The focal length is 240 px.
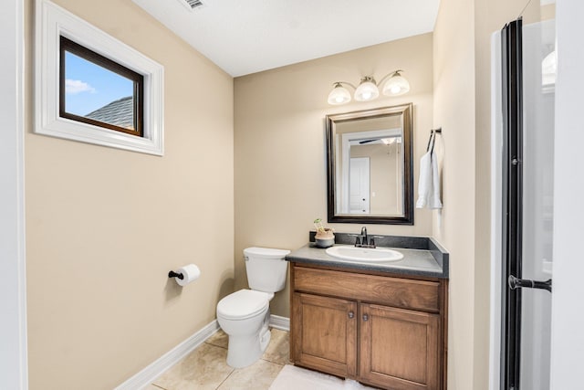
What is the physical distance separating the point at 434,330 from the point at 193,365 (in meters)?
1.71

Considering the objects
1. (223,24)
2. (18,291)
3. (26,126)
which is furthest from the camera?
(223,24)

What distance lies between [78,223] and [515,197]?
196cm

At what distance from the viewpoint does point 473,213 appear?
988mm

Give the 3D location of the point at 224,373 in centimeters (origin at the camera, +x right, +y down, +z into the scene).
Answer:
(-49, 129, 176)

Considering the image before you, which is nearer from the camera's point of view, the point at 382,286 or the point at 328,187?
the point at 382,286

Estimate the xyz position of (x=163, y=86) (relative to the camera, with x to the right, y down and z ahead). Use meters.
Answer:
(-0.94, -0.80, 1.79)

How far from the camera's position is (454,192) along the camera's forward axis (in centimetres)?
125

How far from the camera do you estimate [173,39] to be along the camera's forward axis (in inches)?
74.1

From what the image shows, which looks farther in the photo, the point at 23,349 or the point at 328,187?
the point at 328,187

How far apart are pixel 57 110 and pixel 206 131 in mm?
1079

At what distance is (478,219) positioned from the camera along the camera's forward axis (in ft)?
3.16

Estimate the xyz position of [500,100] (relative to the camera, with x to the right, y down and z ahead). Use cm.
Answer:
(71, -32, 83)

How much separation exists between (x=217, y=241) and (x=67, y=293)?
1151 mm

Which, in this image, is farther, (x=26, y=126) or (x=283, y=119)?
(x=283, y=119)

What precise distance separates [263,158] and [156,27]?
1.28 metres

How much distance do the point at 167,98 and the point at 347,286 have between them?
1.88 meters

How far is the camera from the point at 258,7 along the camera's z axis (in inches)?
64.4

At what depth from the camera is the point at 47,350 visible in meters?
1.20

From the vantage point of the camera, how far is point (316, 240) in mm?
2055

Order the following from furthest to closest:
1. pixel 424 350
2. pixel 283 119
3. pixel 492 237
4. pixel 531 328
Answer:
pixel 283 119 > pixel 424 350 > pixel 492 237 > pixel 531 328

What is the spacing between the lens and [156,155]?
174 centimetres

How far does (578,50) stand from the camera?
33 cm
